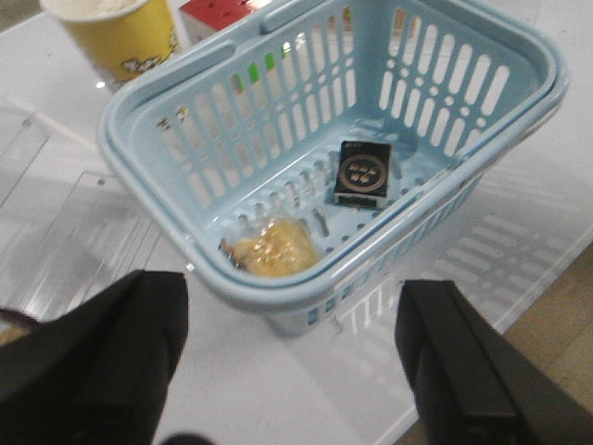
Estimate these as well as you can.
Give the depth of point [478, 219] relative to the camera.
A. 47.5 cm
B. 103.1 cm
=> A
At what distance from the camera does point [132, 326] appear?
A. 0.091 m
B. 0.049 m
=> A
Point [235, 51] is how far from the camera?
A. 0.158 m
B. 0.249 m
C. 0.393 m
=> C
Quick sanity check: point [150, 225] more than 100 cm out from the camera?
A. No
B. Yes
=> A
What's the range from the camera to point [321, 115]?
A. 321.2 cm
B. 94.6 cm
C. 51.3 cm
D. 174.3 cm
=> C
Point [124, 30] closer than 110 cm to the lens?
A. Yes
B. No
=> A
